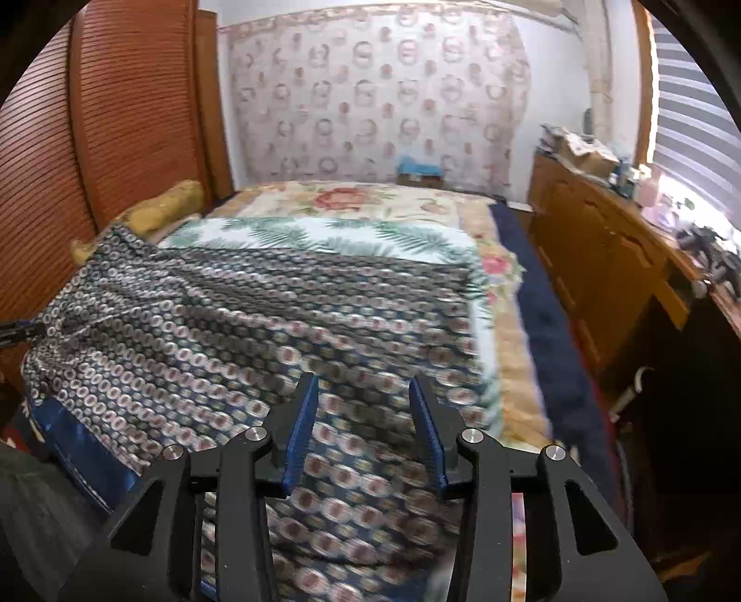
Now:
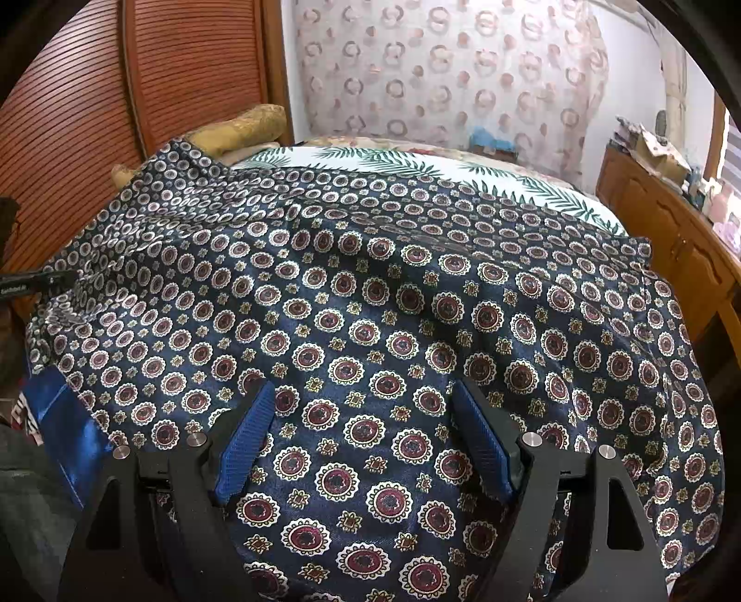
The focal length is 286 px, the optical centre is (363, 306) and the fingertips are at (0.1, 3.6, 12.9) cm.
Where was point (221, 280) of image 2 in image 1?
[147, 341]
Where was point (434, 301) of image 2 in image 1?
[254, 345]
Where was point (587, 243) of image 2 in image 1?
[397, 281]
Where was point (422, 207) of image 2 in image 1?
[272, 275]
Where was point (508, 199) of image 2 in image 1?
[341, 254]
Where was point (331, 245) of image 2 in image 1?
[200, 314]
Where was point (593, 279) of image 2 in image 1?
[381, 314]
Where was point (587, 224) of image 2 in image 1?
[411, 262]
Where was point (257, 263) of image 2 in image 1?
[166, 329]
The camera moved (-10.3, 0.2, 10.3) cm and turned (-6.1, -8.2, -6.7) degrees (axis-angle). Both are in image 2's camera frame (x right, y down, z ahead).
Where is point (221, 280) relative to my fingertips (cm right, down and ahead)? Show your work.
In image 1: (147, 341)
Lens distortion: too large to triangulate
Depth by eye ≈ 16.0 cm
Right of the camera ≈ -8.7 cm
Down from the camera ≈ -1.6 cm
Offset = (right, down, depth) - fingertips = (-8.7, -1.6, 16.0) - (0.1, 3.6, 12.9) = (-8.8, -5.2, 3.1) cm
Would closing now pinch that exact spot? no
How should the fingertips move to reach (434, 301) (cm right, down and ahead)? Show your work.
In image 1: (254, 345)
Lens distortion: too large to triangulate
Depth by eye ≈ 13.4 cm
Right of the camera = (x - centre x) · depth / focal length = (434 - 363) · 13.4 / 286 = 3.3 cm
Down from the camera = (y - centre y) · depth / focal length = (301 - 306) · 13.4 / 286 = -0.2 cm
Offset = (right, down, depth) - fingertips = (3.3, -0.2, 13.4) - (0.1, 3.6, 12.9) = (3.2, -3.8, 0.5) cm
Would closing now pinch that exact spot? no
